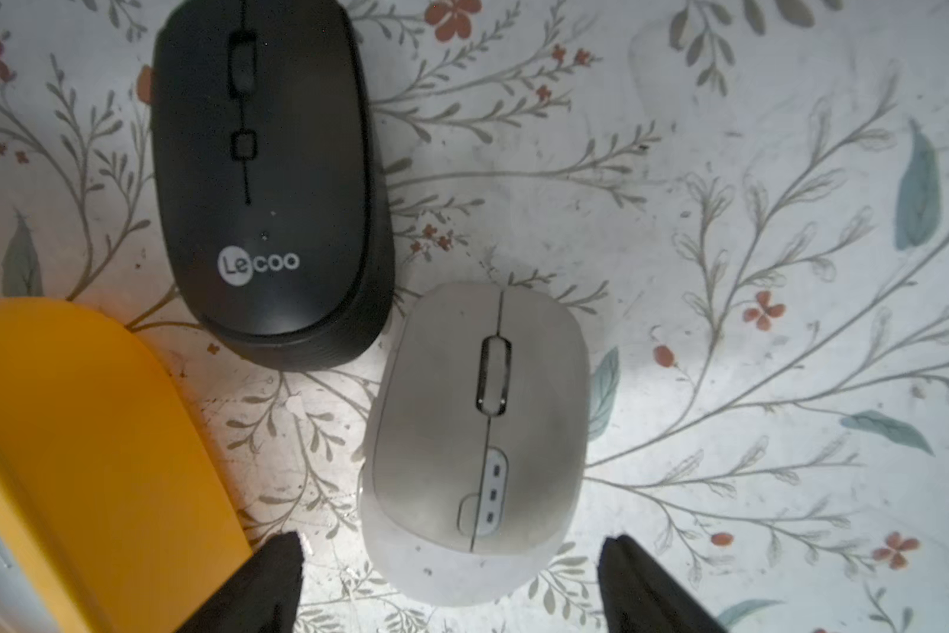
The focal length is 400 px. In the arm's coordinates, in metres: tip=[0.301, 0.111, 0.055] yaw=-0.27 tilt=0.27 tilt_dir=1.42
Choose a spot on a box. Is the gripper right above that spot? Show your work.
Box: at (59, 411)
Where the gripper would land: (459, 520)
Gap right in the picture ≈ -0.095 m
Gap up in the picture ≈ 0.031 m
Picture right, in the arm's axes = (cos(yaw), sin(yaw)) = (cos(-0.27), sin(-0.27)) = (0.964, -0.267)
Picture up, in the arm's axes = (-sin(yaw), cos(yaw)) = (0.267, 0.964)
Move = gap right × picture right + gap up × picture up = -0.095 × (0.964, -0.267) + 0.031 × (0.267, 0.964) = (-0.083, 0.055) m
Target = tip + move = (0.301, 0.111) + (-0.083, 0.055) = (0.218, 0.166) m
Distance to move = √((-0.083)² + 0.055²) = 0.100 m
Lined up (within 0.02 m)? 0.100 ≥ 0.02, so no
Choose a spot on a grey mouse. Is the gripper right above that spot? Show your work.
Grey mouse: at (479, 435)
Where the gripper would land: (459, 520)
Gap right in the picture ≈ 0.006 m
Gap up in the picture ≈ 0.021 m
Picture right, in the arm's axes = (cos(yaw), sin(yaw)) = (cos(-0.27), sin(-0.27)) = (0.964, -0.267)
Picture up, in the arm's axes = (-sin(yaw), cos(yaw)) = (0.267, 0.964)
Move = gap right × picture right + gap up × picture up = 0.006 × (0.964, -0.267) + 0.021 × (0.267, 0.964) = (0.011, 0.019) m
Target = tip + move = (0.301, 0.111) + (0.011, 0.019) = (0.312, 0.130) m
Distance to move = √(0.011² + 0.019²) = 0.022 m
Lined up (within 0.02 m)? 0.022 ≥ 0.02, so no
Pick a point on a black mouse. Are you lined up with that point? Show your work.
Black mouse: at (266, 165)
Where the gripper would land: (459, 520)
Gap right in the picture ≈ -0.052 m
Gap up in the picture ≈ 0.086 m
Picture right, in the arm's axes = (cos(yaw), sin(yaw)) = (cos(-0.27), sin(-0.27)) = (0.964, -0.267)
Picture up, in the arm's axes = (-sin(yaw), cos(yaw)) = (0.267, 0.964)
Move = gap right × picture right + gap up × picture up = -0.052 × (0.964, -0.267) + 0.086 × (0.267, 0.964) = (-0.027, 0.097) m
Target = tip + move = (0.301, 0.111) + (-0.027, 0.097) = (0.274, 0.208) m
Distance to move = √((-0.027)² + 0.097²) = 0.101 m
Lined up (within 0.02 m)? 0.101 ≥ 0.02, so no
